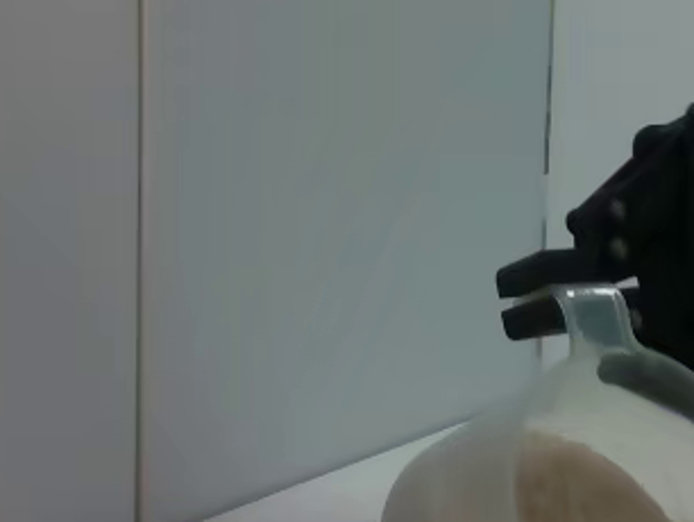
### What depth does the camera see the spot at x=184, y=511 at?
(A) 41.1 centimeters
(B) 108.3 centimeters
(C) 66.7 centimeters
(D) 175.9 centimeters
(C)

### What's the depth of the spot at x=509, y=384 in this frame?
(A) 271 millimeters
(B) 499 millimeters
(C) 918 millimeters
(C)

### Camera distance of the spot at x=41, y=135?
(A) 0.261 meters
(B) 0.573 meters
(B)

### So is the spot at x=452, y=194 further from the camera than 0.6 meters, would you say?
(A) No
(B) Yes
(B)

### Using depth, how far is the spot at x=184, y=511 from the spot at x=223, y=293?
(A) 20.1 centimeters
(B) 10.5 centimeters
(B)

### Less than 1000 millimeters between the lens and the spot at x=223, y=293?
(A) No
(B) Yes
(B)

